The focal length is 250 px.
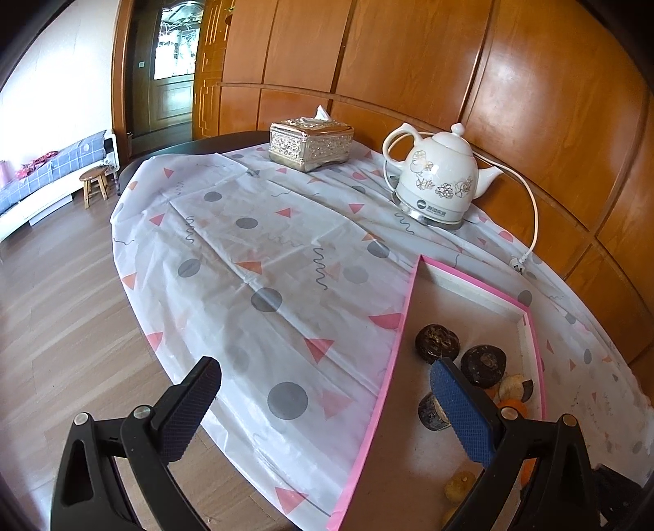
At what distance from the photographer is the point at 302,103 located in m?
0.65

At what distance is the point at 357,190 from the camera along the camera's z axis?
0.45m

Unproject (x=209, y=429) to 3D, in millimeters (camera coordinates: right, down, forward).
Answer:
(-95, 120, 165)

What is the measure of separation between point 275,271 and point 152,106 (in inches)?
154.08

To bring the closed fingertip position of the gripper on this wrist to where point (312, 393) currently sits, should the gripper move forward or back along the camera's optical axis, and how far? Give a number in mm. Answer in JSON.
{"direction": "forward", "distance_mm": 49}

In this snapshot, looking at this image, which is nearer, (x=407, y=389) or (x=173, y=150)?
(x=407, y=389)

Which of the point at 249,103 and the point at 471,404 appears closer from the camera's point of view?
the point at 471,404

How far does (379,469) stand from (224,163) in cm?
56.0

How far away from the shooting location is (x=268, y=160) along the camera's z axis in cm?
50.1

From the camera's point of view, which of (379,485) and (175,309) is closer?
(379,485)

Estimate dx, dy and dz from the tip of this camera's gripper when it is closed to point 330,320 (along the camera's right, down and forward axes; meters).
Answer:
(0.006, -0.001, 0.103)

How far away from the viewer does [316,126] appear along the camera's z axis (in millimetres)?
440

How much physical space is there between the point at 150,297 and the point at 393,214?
0.37 meters

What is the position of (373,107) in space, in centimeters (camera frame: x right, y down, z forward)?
(12.7, -45.8, 52.6)

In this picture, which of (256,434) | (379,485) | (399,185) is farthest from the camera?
(399,185)

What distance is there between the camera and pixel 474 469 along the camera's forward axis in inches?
5.52

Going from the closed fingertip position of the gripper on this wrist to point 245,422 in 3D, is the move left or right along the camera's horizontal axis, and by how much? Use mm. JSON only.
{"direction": "left", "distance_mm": 60}

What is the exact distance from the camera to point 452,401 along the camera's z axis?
3.23 inches

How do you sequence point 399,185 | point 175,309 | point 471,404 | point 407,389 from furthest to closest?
1. point 399,185
2. point 175,309
3. point 407,389
4. point 471,404

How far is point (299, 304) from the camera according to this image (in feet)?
0.79

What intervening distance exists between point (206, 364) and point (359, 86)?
2.327ft

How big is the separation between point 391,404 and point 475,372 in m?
0.09

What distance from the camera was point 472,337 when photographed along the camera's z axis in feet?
0.80

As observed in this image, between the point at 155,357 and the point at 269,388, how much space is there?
0.14m

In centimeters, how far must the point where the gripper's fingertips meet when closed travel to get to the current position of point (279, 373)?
7.5

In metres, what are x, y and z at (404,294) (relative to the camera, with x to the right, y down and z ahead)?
(0.092, 0.012, 0.278)

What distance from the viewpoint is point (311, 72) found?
565mm
